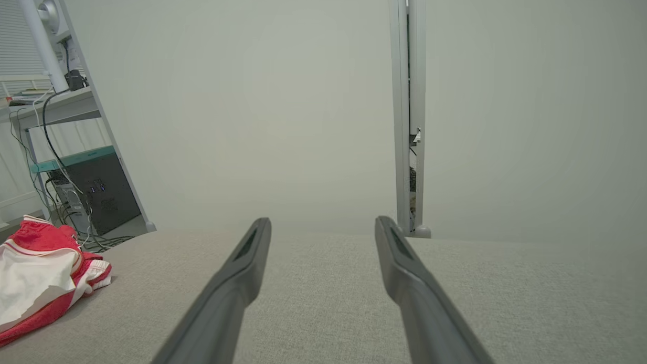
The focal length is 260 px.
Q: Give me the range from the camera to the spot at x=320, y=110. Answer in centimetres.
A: approx. 68.1 centimetres
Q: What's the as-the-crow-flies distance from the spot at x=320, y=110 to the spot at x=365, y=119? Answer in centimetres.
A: approx. 11.7 centimetres
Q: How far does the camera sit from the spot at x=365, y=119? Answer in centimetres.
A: approx. 65.5 centimetres
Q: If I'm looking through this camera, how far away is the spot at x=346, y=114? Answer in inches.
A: approx. 26.2 inches
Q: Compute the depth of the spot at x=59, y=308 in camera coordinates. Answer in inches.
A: approx. 12.6 inches
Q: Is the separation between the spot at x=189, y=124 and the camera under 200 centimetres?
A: yes
